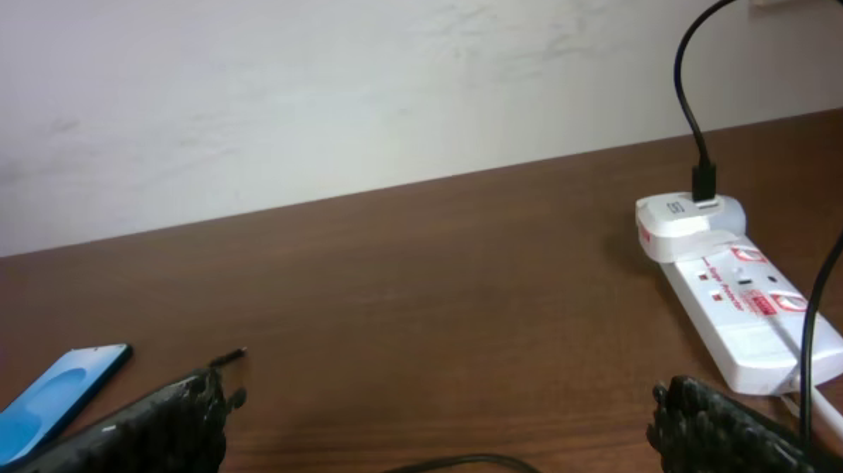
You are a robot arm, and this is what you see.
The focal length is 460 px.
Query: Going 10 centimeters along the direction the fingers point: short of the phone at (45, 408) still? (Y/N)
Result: Y
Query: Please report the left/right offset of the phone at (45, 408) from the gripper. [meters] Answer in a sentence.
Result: To be in line with the phone at (45, 408), the fingertips should slide 0.330 meters to the left.
